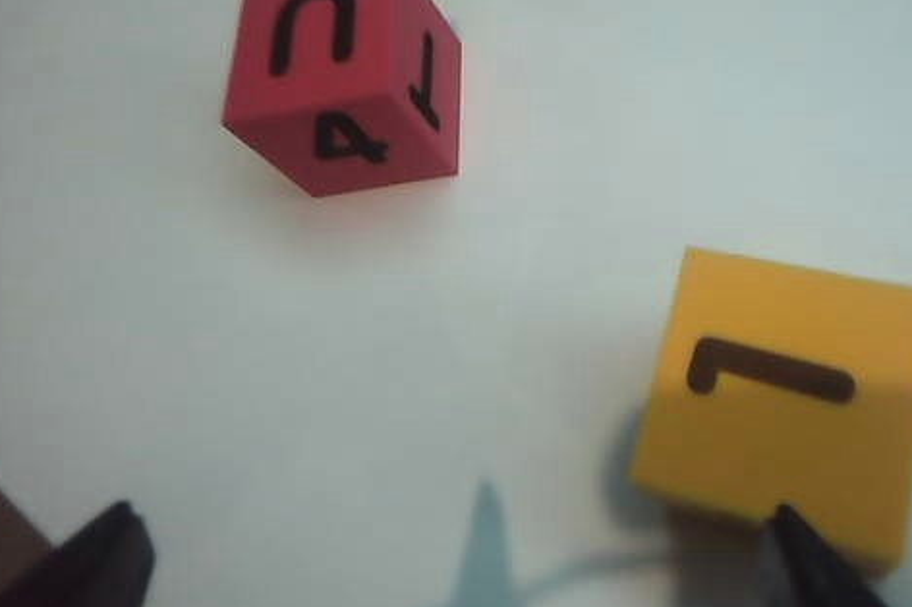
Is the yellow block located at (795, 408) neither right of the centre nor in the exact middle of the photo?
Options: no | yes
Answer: no
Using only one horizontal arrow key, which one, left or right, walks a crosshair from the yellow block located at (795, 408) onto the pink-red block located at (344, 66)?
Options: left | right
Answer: left
